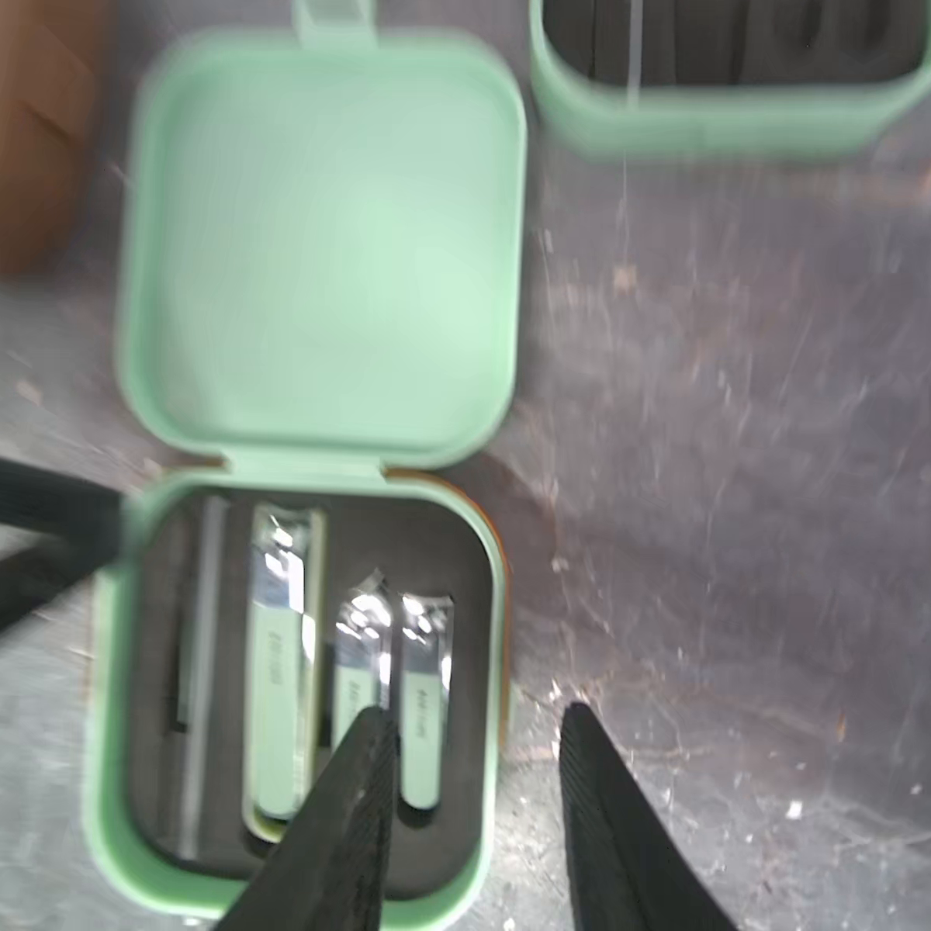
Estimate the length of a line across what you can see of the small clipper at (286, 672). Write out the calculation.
True size: about 1.9 cm
Opposite edges: (247, 671), (317, 674)
Size in the image = sqrt((317 - 247)^2 + (674 - 671)^2) = 70 px
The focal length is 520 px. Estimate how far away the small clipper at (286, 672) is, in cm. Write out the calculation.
Distance from the camera = focal length * true size / size in the image = 520 * 1.9 / 70 = 14.1 cm
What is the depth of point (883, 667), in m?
0.144
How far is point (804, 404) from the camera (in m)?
0.150
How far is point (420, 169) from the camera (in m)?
0.160
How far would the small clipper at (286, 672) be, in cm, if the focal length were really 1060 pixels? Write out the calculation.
Distance from the camera = focal length * true size / size in the image = 1060 * 1.9 / 70 = 28.8 cm
